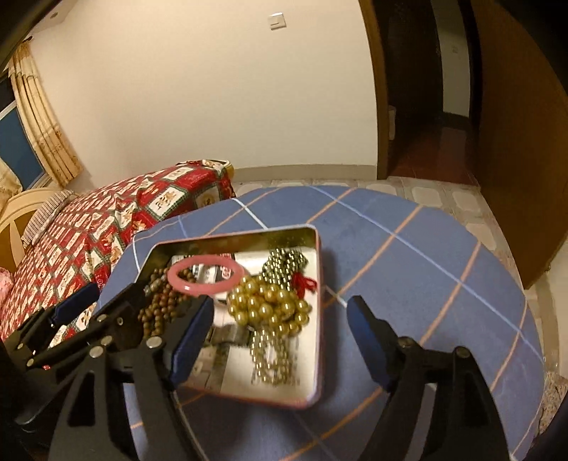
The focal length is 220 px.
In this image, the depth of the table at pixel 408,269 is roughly 182mm.
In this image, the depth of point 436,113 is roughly 1802mm.
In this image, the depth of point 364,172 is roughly 1263mm.
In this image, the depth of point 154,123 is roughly 1310mm.
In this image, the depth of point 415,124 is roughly 1869mm.
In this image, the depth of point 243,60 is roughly 888mm.
